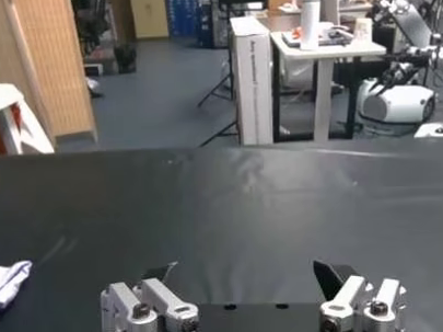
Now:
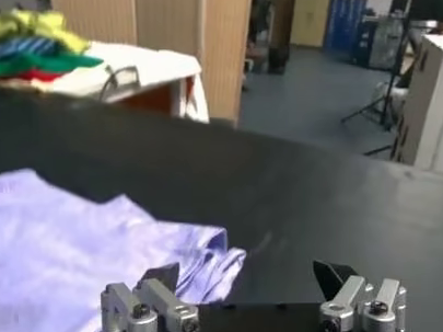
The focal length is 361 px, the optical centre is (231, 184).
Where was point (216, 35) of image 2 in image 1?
[44, 49]
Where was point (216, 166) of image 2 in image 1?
[38, 191]
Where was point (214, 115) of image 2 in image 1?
[69, 131]
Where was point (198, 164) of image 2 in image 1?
[21, 195]
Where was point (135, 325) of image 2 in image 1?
on the gripper
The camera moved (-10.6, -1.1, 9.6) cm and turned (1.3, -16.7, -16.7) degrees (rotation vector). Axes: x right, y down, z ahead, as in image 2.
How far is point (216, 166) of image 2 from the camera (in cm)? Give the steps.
Match in image 1: (38, 191)
Lens distortion: small
Without the rotation = (38, 191) rotated by (-1.3, 16.7, 16.7) degrees = (161, 162)
Parallax in x = 161 - 216 = -55 px
Pixels from centre = 161 - 231 = -70 px
Depth = (focal length * move right - pixels from centre * move ahead) / parallax = (361 * (-10.6) - (-70) * 9.6) / (-55) = (-3826.6 - (-672)) / (-55) = -3154.6 / (-55) = 57.4 cm
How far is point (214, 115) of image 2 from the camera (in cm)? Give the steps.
Match in image 1: (69, 131)
Lens distortion: small
Without the rotation = (69, 131) rotated by (-1.3, 16.7, 16.7) degrees = (201, 117)
Parallax in x = 201 - 214 = -13 px
Pixels from centre = 201 - 231 = -30 px
Depth = (focal length * move right - pixels from centre * move ahead) / parallax = (361 * (-10.6) - (-30) * 9.6) / (-13) = (-3826.6 - (-288)) / (-13) = -3538.6 / (-13) = 272.2 cm
